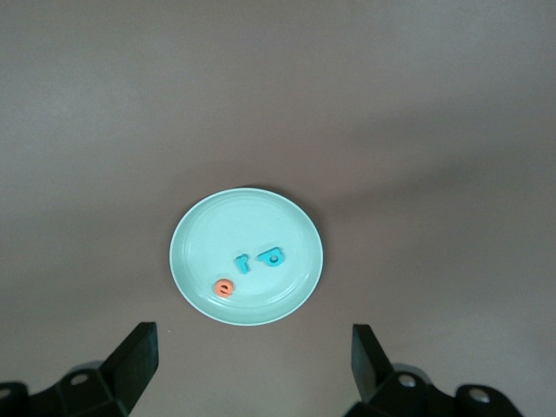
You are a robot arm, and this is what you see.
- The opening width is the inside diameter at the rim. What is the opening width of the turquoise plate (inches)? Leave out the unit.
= 7.4
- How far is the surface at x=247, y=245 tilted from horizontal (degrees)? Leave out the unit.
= 0
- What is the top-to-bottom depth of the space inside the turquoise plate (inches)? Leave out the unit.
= 0.7
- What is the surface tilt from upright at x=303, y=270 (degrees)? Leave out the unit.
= 68
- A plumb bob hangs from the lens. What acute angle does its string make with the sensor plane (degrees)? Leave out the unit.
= 72
